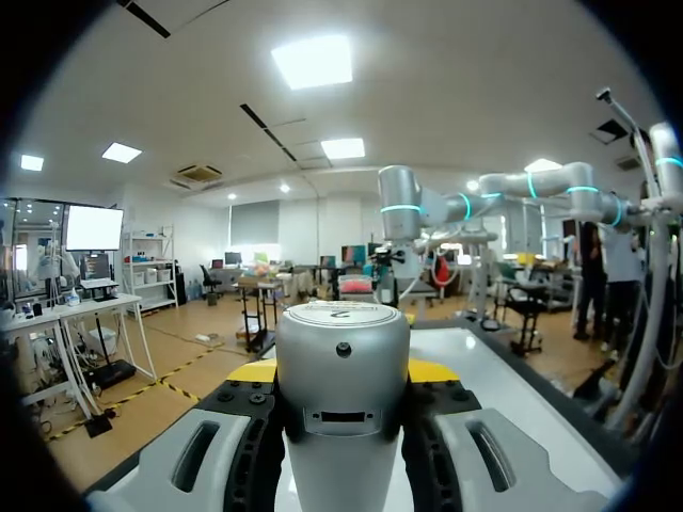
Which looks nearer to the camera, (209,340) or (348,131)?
(209,340)

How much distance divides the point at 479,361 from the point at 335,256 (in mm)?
4492

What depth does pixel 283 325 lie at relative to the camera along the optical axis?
7.7 cm

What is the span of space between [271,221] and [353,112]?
3.478m

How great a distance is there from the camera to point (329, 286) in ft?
15.209

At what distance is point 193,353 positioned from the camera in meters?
1.899

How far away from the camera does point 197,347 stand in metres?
2.071

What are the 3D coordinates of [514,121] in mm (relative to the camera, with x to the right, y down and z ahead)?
(2078, -1768, 1781)

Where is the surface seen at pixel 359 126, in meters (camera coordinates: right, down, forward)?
(0.156, -1.756, 2.507)

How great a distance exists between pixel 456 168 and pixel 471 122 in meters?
1.630

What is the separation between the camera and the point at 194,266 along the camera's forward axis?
4478 millimetres

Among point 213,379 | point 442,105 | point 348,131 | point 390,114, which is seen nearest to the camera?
point 213,379

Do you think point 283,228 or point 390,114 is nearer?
point 390,114

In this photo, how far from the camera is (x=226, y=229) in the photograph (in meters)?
5.440

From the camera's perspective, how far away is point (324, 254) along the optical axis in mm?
4906

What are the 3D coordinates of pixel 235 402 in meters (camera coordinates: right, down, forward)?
(-0.039, 0.049, 0.061)

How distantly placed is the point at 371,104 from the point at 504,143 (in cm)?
210.1

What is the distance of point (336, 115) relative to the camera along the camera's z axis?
224.9 cm

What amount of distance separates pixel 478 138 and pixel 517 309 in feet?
7.720

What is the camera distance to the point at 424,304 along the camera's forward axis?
1611mm

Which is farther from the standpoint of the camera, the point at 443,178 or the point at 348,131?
the point at 443,178

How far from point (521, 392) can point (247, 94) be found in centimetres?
266.7

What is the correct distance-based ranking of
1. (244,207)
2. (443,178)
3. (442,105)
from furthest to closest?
(244,207) > (443,178) > (442,105)
